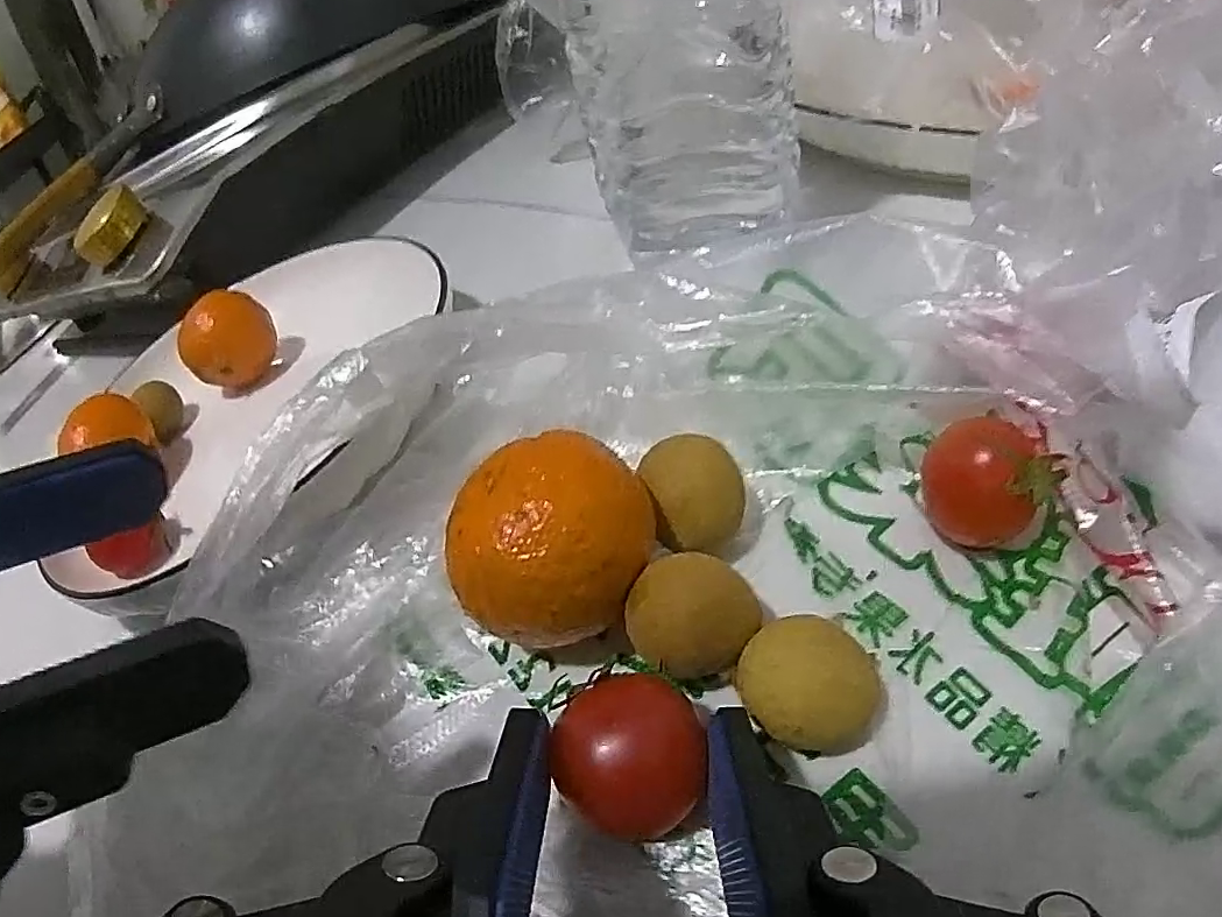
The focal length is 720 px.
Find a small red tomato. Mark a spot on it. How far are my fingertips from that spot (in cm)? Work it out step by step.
Where the fingertips would meet: at (630, 735), depth: about 12.9 cm
Small red tomato: at (624, 742), depth: about 11.3 cm
Forward = object depth - fingertip depth = 11.3 - 12.9 = -1.6 cm
Right of the fingertips: about -0.1 cm
Down from the fingertips: about -0.3 cm
Straight-line distance = sqrt(forward^2 + right^2 + down^2) = sqrt((-1.6)^2 + (-0.1)^2 + (-0.3)^2) = 1.6 cm
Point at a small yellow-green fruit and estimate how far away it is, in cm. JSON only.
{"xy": [806, 679], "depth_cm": 12.0}
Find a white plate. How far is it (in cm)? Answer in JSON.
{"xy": [346, 295], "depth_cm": 25.8}
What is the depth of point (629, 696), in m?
0.119
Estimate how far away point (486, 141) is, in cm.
40.1
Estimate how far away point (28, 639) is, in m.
0.207
